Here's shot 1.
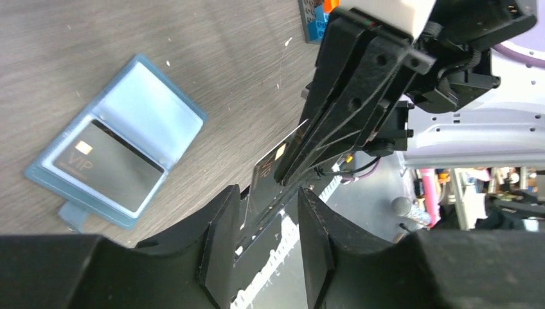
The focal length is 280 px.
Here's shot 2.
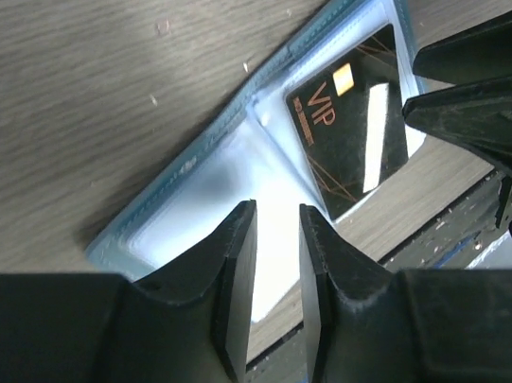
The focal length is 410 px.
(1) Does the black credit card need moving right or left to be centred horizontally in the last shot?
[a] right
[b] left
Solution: [b]
